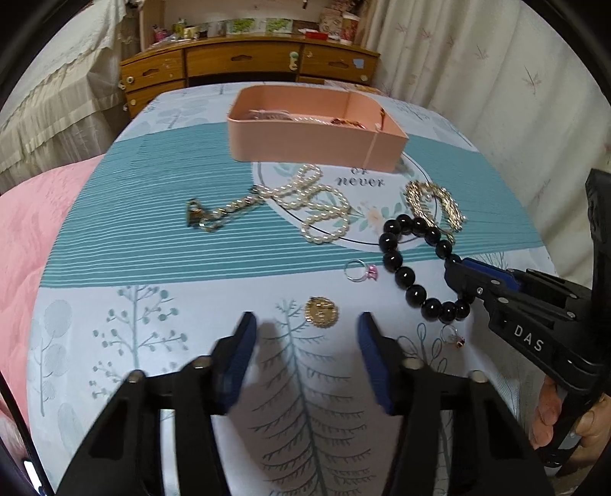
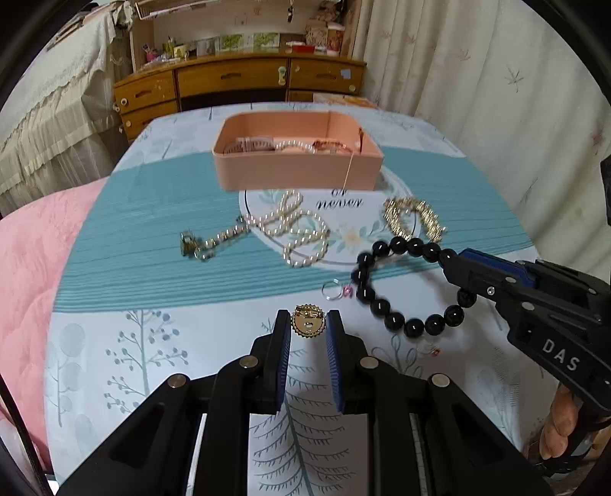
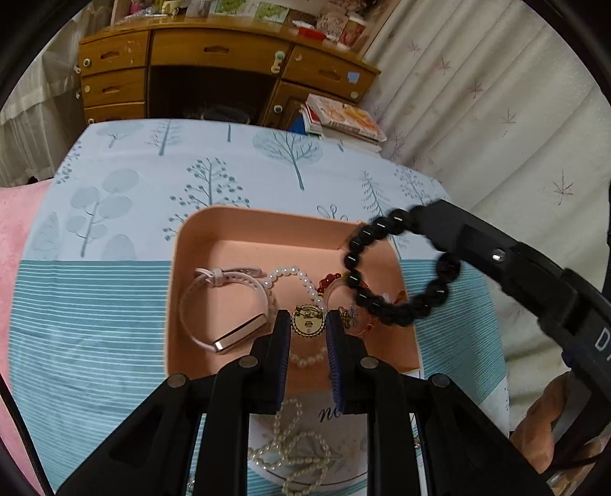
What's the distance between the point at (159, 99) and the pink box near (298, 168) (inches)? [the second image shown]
That's roughly 40.7 inches.
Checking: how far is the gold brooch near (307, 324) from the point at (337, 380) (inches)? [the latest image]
Somewhere around 2.1 inches.
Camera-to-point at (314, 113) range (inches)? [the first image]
Looks like 11.2 inches.
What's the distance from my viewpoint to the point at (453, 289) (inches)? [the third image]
I'd say 11.3 inches.
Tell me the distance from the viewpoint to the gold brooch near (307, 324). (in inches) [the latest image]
Close to 4.9 inches.
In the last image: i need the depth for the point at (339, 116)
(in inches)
Close to 24.2 inches.
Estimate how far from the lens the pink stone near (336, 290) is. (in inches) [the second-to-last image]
Maybe 7.1 inches.
